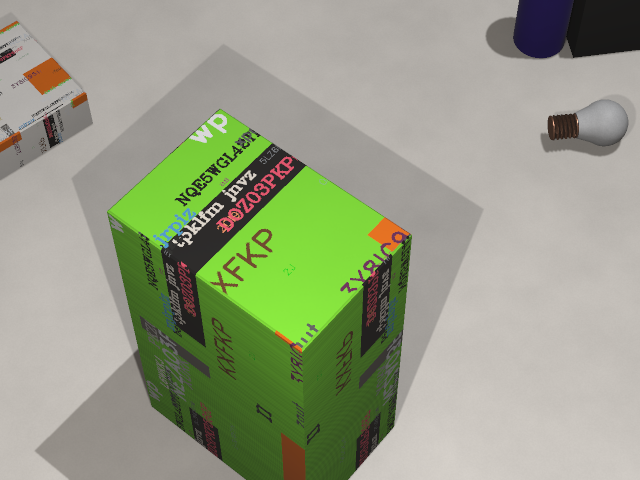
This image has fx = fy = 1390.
Which of these is closer to the viewer: the box near (263,305) or pixel (607,188)?
box near (263,305)
Pixel (329,184) or pixel (103,268), farther from camera?
pixel (103,268)
the bulb near (591,124) further than 30 cm from cam
(Y/N)
Y
What depth would a depth sensor at the camera report for pixel (19,77)? Give it in cm. Digits only.
75.1
